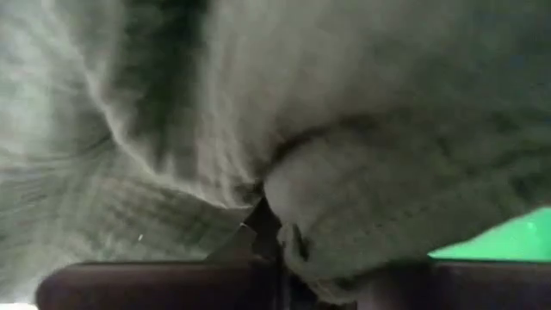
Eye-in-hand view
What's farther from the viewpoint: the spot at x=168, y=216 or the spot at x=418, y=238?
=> the spot at x=168, y=216
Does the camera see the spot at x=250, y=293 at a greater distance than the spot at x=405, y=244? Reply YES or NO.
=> NO
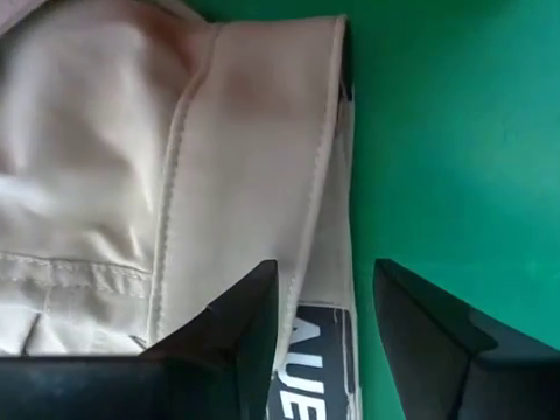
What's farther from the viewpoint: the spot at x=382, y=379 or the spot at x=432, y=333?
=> the spot at x=382, y=379
